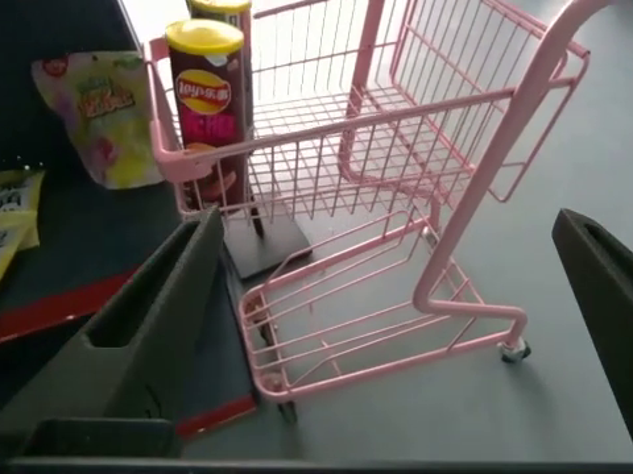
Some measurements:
Query: I want to know how far the surface at x=355, y=298 is from the camera.
Options: 72.7 centimetres | 121.1 centimetres
Result: 121.1 centimetres
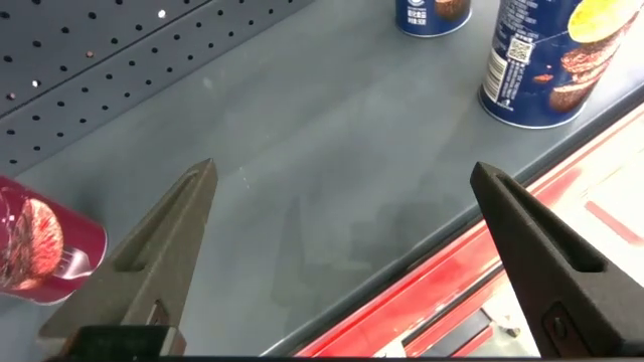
Query: I want to know how far the surface at x=521, y=276 is from the camera.
Options: 14.7 centimetres | 9.6 centimetres
Result: 9.6 centimetres
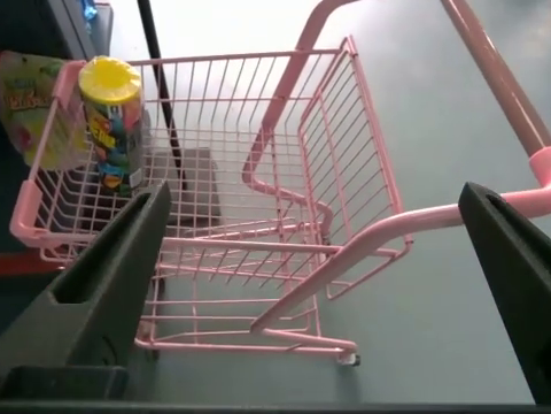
Query: I want to know how far the surface at x=528, y=184 is from the camera.
Options: 226.4 centimetres | 157.4 centimetres
Result: 157.4 centimetres
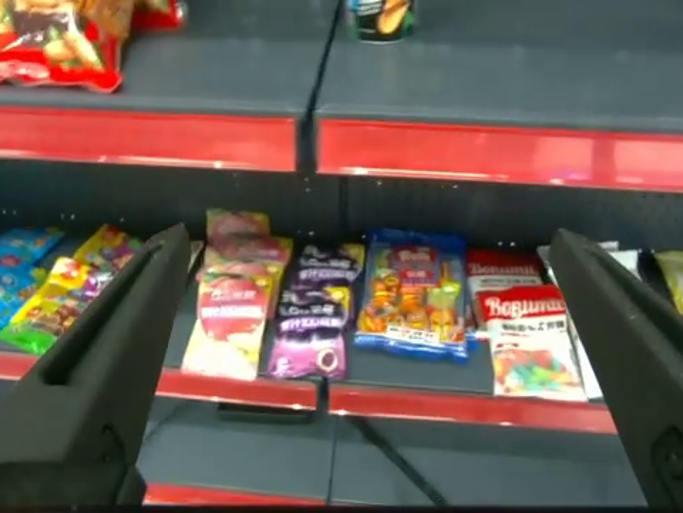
Query: I want to know how far the surface at x=104, y=215 is from the camera.
Options: 42.1 centimetres | 87.1 centimetres
Result: 87.1 centimetres
